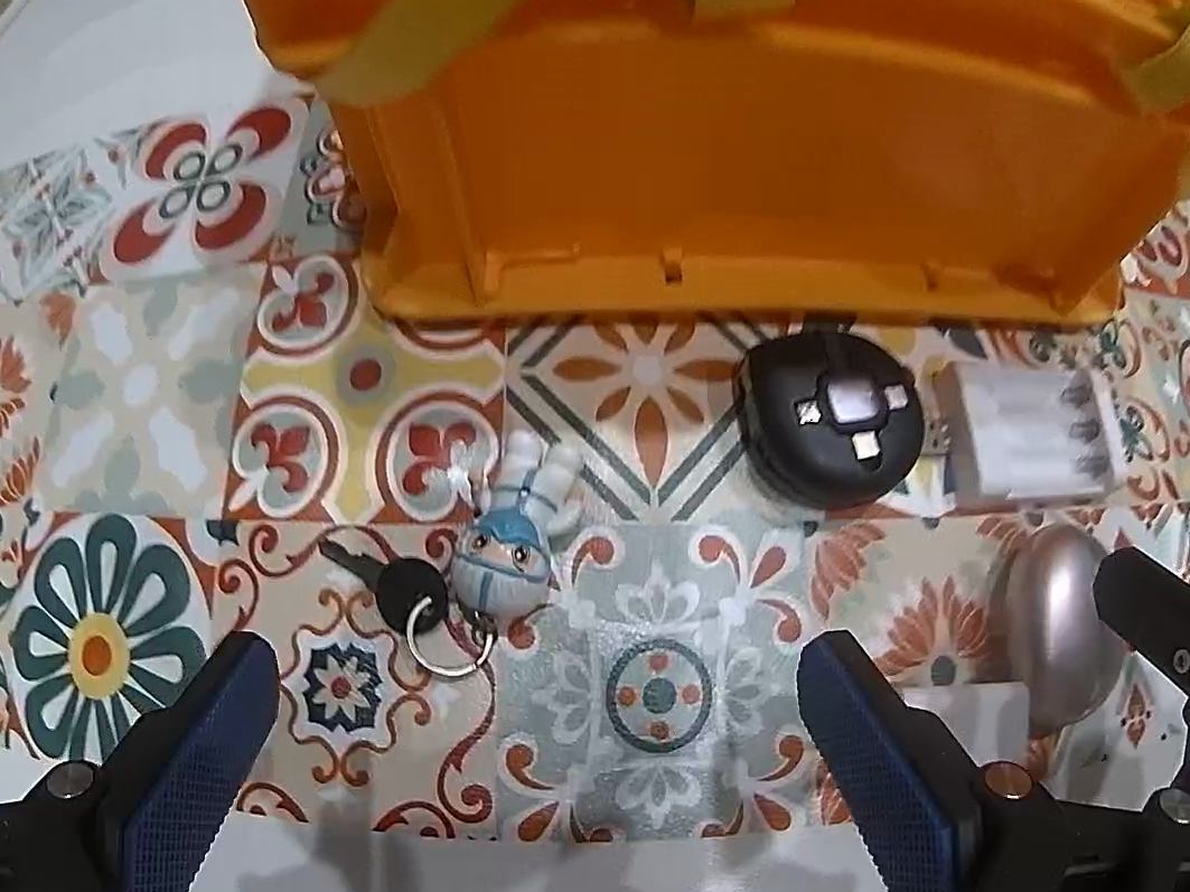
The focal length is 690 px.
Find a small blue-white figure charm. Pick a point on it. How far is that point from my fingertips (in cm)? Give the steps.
Where the fingertips would meet: at (537, 629), depth ≈ 13.1 cm
Small blue-white figure charm: at (499, 575), depth ≈ 17.1 cm
Forward = object depth - fingertip depth = 17.1 - 13.1 = 4.0 cm
Right of the fingertips ≈ -0.9 cm
Down from the fingertips ≈ -0.3 cm
Distance = √(forward² + right² + down²) = √(4.0² + (-0.9)² + (-0.3)²) = 4.1 cm
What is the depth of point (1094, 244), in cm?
17.3
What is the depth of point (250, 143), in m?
0.27
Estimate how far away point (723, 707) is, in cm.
18.1
